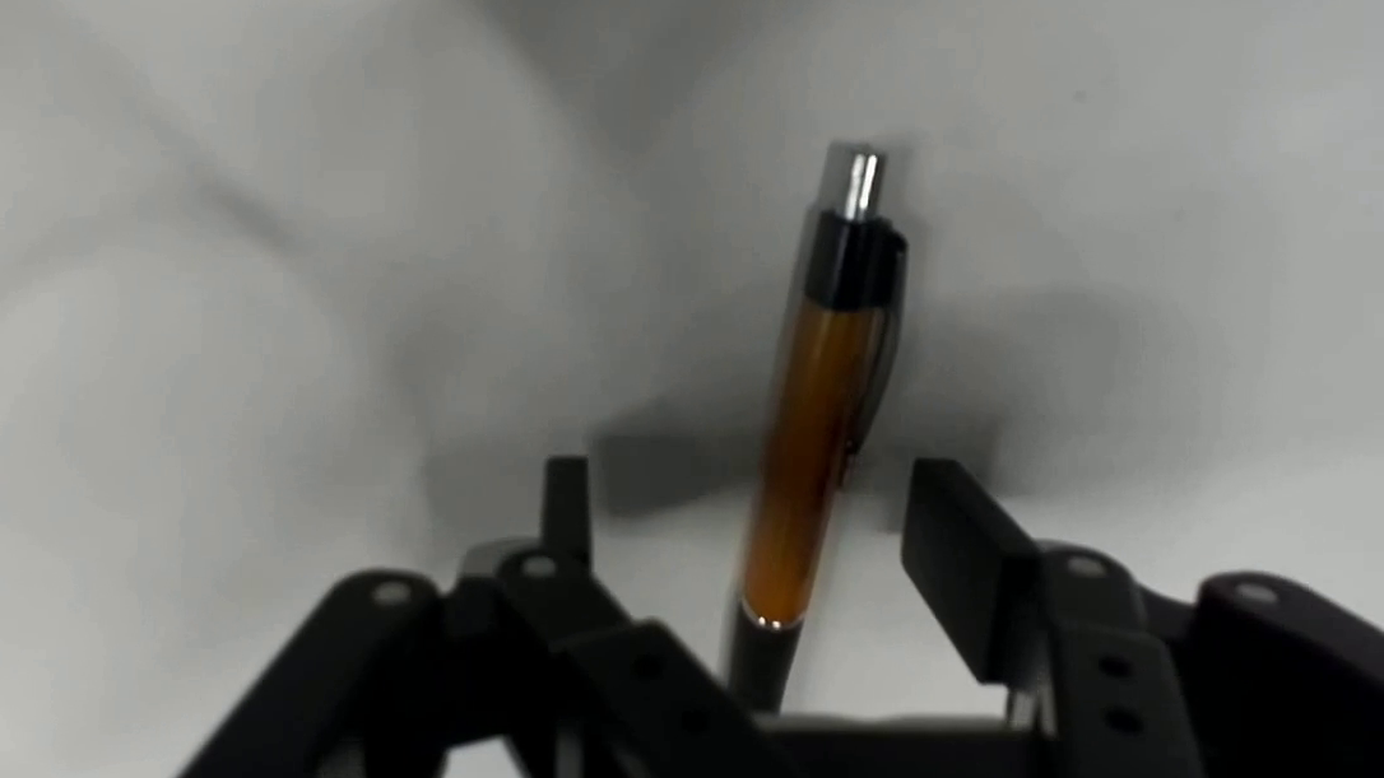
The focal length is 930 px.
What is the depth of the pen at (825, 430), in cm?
17.8
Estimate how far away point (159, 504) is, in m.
0.180
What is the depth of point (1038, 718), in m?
0.098
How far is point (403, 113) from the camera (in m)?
0.147
